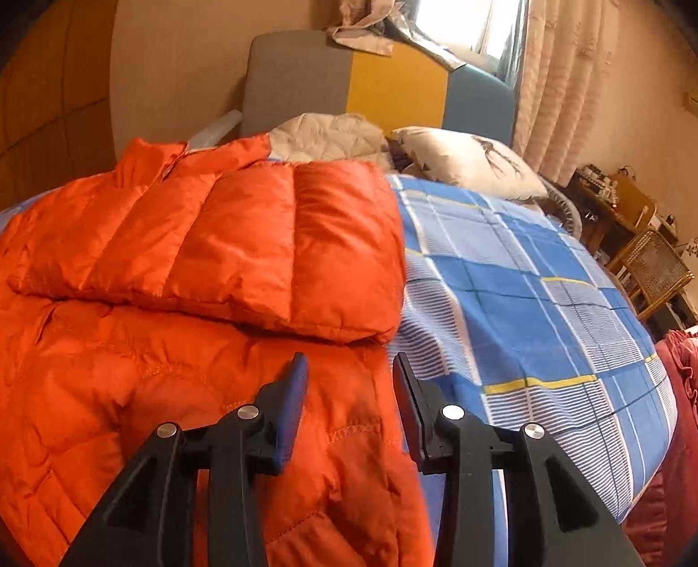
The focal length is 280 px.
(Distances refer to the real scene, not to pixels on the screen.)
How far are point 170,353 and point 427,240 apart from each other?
277 mm

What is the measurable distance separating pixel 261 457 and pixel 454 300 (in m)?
0.204

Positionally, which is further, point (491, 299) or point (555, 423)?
point (491, 299)

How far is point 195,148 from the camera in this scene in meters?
0.515

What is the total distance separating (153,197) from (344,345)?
186 millimetres

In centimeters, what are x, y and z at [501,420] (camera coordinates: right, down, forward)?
(10.0, 9.0, 14.7)

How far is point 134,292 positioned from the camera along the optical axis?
12.2 cm

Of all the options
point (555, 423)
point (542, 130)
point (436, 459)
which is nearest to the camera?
point (436, 459)

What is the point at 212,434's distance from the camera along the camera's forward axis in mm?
67

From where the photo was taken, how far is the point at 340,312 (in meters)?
0.141

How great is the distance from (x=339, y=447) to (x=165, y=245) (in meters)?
0.148

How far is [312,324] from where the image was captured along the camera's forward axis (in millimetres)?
136

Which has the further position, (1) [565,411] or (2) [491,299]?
(2) [491,299]

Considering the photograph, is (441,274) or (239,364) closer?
(239,364)

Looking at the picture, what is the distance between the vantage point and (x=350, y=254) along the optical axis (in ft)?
0.526

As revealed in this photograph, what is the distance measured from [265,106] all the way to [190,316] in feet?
3.141

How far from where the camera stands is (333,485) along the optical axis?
0.280 feet

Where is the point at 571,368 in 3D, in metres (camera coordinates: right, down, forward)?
(0.215, 0.080, 0.194)

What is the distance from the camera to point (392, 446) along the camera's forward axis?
0.106m

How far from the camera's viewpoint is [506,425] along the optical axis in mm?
145

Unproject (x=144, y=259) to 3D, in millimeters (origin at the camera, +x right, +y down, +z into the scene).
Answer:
(-121, -15, 132)

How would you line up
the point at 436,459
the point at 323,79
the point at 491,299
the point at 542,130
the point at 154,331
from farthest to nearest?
the point at 542,130, the point at 323,79, the point at 491,299, the point at 154,331, the point at 436,459

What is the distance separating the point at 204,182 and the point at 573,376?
0.373m
